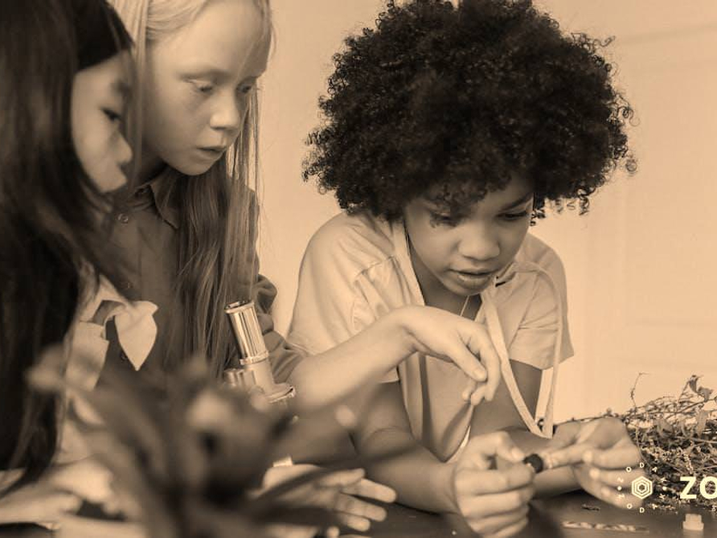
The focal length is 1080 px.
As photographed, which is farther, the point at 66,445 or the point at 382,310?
the point at 382,310

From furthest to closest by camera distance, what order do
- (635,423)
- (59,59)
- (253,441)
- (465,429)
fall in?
(465,429) → (635,423) → (59,59) → (253,441)

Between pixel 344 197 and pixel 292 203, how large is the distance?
101 inches

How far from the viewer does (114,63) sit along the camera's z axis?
3.32 feet

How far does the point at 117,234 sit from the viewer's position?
1275mm

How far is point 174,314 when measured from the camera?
1307 mm

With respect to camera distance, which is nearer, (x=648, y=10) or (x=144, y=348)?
(x=144, y=348)

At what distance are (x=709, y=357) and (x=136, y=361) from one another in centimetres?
317

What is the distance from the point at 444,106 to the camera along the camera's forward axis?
4.07ft

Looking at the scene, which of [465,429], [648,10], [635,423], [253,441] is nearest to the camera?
[253,441]

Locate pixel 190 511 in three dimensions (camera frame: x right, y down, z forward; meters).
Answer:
(-0.08, 0.11, 0.48)

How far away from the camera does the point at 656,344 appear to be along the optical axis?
406 centimetres

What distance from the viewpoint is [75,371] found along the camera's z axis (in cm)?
93

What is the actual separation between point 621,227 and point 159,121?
10.7ft

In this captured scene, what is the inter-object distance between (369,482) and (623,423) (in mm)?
301

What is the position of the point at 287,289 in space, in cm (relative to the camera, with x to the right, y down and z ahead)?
(-27, 8, 404)

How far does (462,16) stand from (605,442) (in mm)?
572

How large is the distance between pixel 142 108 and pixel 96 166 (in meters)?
0.20

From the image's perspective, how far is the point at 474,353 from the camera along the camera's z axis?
1.11 m

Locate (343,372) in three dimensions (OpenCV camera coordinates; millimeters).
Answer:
(-16, 113, 1175)

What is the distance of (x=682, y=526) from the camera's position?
948 mm

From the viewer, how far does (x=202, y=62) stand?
3.75ft

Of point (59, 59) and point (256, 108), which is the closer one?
point (59, 59)
